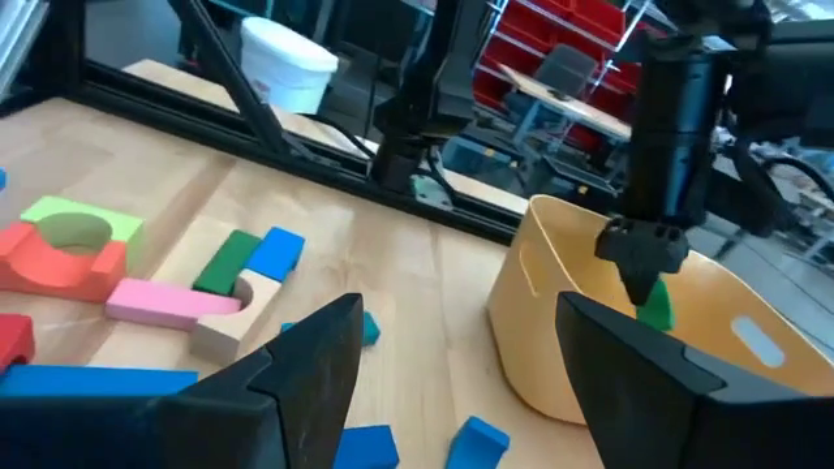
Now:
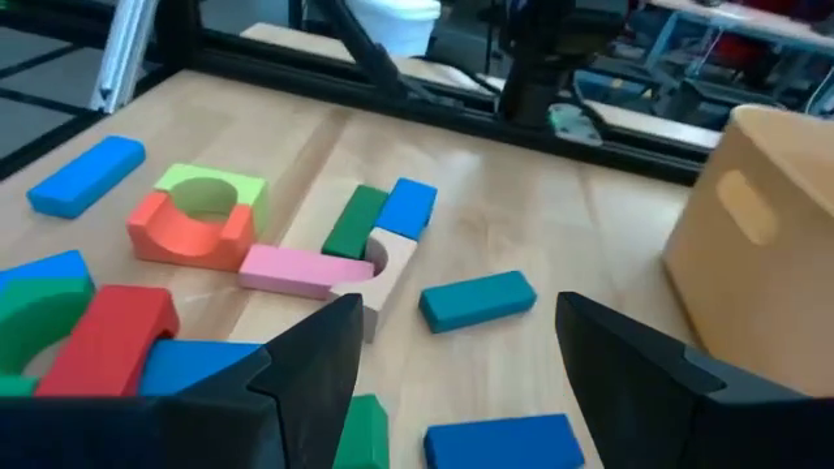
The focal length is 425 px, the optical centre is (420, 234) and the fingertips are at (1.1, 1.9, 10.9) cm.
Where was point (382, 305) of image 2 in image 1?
[243, 336]
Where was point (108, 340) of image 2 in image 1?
out of view
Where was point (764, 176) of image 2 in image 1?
[541, 247]
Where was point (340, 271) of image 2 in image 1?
[208, 305]
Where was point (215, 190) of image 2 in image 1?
[88, 225]
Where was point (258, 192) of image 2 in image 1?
[134, 230]
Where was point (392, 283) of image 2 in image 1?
[255, 317]
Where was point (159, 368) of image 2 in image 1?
[13, 390]
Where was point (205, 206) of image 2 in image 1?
[74, 240]
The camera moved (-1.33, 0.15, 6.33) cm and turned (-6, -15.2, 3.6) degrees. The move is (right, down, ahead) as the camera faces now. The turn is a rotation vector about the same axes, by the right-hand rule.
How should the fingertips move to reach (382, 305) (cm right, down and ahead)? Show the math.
In image 1: (243, 336)
Lens distortion: small, but the shift is too small to rely on once the turn is undone
Estimated depth ~ 22.0 cm
Right of the camera = (x - centre x) * depth / focal length = (382 - 420) * 22.0 / 425 = -2.0 cm
Down from the camera = (y - centre y) * depth / focal length = (305 - 234) * 22.0 / 425 = 3.7 cm
Offset = (right, down, depth) - fingertips = (-2.0, 3.7, 22.0) - (1.1, 1.9, 10.9) = (-3.1, 1.8, 11.1) cm
Would the fingertips close on that exact spot? no
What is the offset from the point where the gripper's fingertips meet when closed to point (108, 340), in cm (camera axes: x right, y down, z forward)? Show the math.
In image 1: out of view, so can't triangulate
Estimated depth ~ 17.7 cm
Right of the camera ~ -13.2 cm
Down from the camera ~ 4.5 cm
Offset = (right, down, depth) - fingertips = (-13.2, 4.5, 17.7) - (1.1, 1.9, 10.9) = (-14.3, 2.6, 6.8) cm
Would the fingertips close on that exact spot? no
